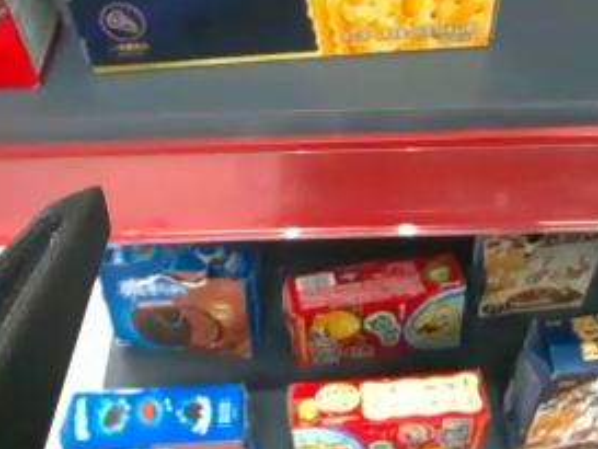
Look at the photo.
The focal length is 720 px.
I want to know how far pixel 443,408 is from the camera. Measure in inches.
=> 19.8 in
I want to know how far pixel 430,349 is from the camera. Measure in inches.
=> 24.4 in
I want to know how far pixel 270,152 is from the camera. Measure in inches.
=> 10.2 in
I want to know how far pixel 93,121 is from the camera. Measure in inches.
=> 10.4 in
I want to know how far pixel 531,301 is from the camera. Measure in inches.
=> 24.5 in
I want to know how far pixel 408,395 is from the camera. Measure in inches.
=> 20.2 in
